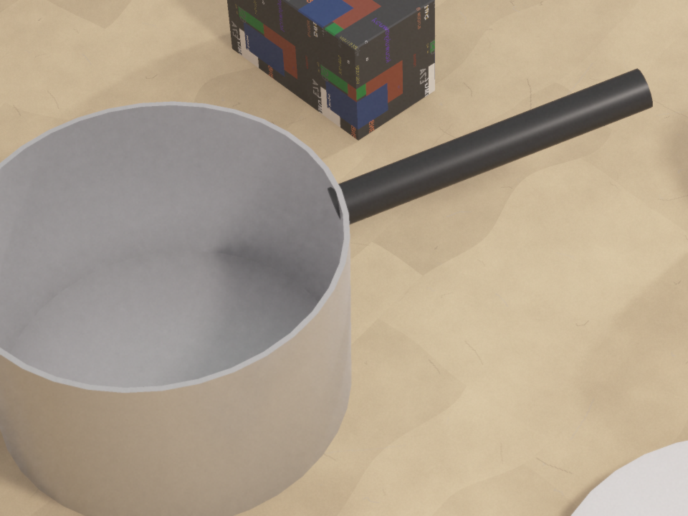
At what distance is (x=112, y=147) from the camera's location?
0.984 metres

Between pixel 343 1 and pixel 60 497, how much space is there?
1.156 ft

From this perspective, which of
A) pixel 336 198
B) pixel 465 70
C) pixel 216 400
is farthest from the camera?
pixel 465 70

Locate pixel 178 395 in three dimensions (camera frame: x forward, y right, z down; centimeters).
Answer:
(84.0, -7.7, 6.4)

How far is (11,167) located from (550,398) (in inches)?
12.28

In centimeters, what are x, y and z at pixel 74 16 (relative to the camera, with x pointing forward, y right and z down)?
(120.3, -18.0, -16.1)

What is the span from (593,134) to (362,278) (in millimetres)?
183

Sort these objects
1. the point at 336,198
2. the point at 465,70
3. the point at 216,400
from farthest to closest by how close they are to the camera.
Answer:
the point at 465,70, the point at 336,198, the point at 216,400

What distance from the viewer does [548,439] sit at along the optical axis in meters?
0.951

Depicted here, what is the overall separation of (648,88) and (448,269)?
0.572ft

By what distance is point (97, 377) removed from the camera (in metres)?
0.985

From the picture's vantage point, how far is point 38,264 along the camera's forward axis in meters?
1.001

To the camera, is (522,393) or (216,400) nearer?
(216,400)

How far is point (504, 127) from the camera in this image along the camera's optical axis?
3.031 ft

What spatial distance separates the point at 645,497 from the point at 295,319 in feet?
0.730

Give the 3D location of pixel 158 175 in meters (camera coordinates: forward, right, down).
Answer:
(1.005, -0.103, -0.046)

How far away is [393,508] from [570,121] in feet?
0.715

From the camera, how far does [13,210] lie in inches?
37.92

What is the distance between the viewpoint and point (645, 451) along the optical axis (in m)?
0.944

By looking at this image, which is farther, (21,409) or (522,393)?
(522,393)

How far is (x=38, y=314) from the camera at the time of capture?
101.8 centimetres

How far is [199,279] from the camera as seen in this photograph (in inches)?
40.64

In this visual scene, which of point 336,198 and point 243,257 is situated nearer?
point 336,198
